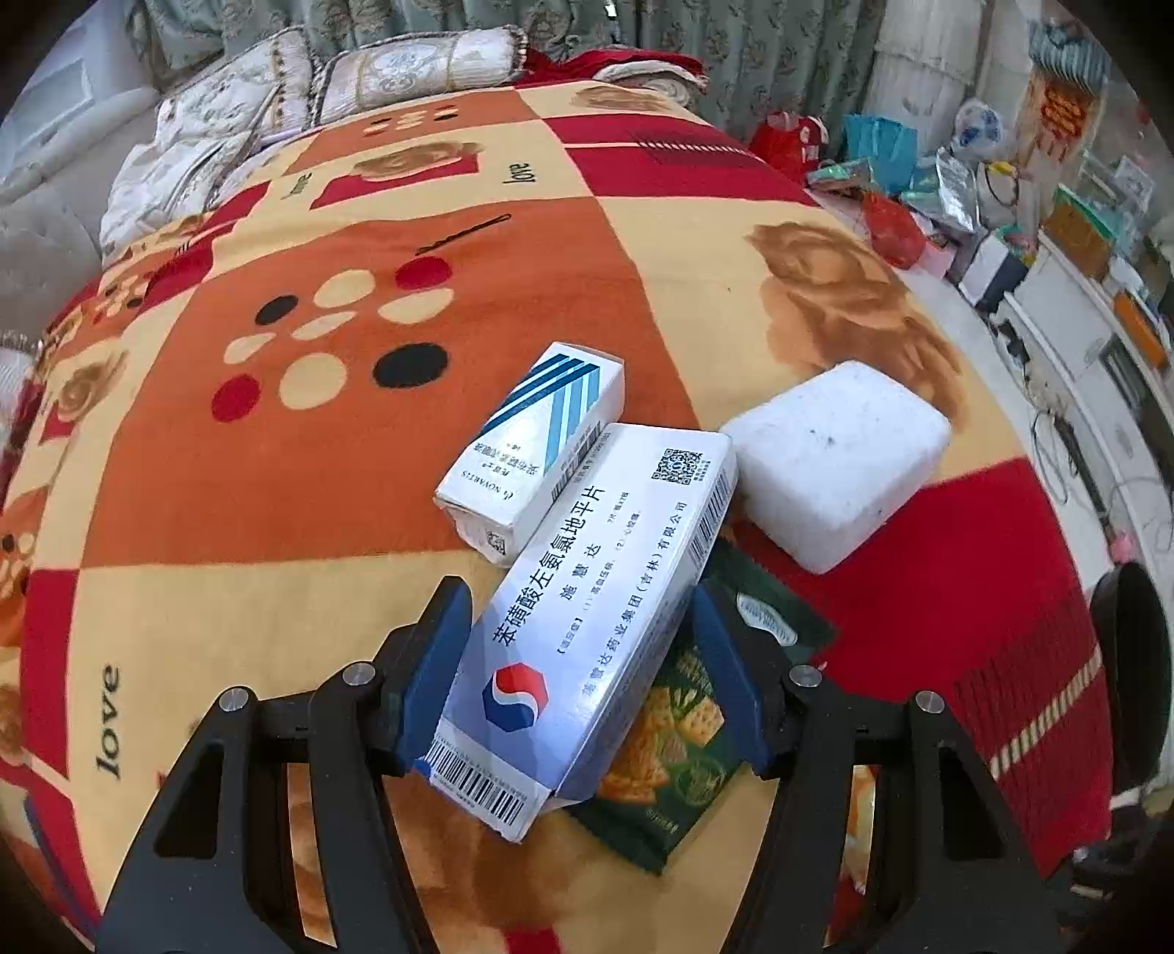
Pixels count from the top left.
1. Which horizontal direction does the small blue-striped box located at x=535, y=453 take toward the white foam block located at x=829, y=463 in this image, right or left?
right
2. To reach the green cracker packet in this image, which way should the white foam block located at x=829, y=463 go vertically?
down
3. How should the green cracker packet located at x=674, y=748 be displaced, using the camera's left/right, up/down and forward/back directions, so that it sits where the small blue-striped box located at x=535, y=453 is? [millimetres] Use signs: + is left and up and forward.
[38, 80, 25]
